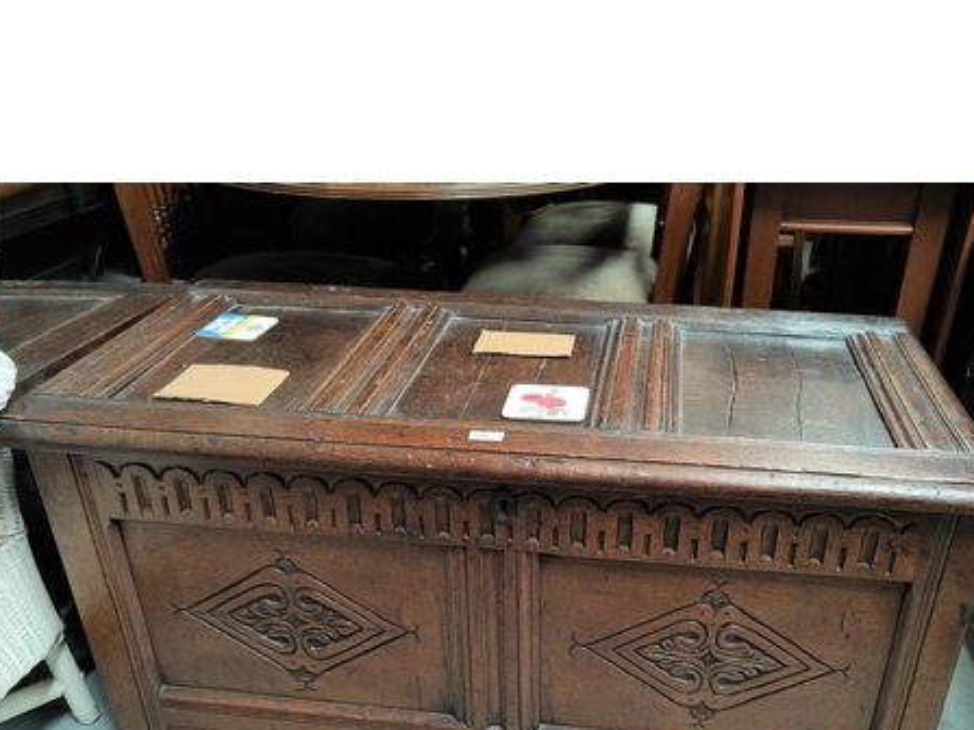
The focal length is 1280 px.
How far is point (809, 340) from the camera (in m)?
1.689
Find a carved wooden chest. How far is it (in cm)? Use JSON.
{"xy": [527, 537], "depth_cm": 147.9}
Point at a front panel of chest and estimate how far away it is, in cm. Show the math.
Location: (516, 607)
Endpoints: (131, 574), (894, 633)
Apparent span = √((894 - 131)² + (633 - 574)²) = 765 px
Real span ≈ 92.7 cm
Depth = focal length × real span / apparent span = 1280 × 92.7 / 765 = 155.1 cm
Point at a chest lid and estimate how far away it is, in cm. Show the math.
Location: (464, 379)
Endpoints: (20, 396), (968, 422)
Apparent span = √((968 - 20)² + (422 - 396)²) = 948 px
Real span ≈ 112.6 cm
Depth = focal length × real span / apparent span = 1280 × 112.6 / 948 = 152.0 cm
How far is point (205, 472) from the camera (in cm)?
150.3
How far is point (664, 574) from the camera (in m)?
1.493
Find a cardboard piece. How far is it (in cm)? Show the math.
Location: (225, 383)
Endpoints: (155, 394), (288, 374)
Apparent span = √((288 - 155)² + (394 - 374)²) = 134 px
Real span ≈ 16.3 cm
Depth = focal length × real span / apparent span = 1280 × 16.3 / 134 = 155.7 cm
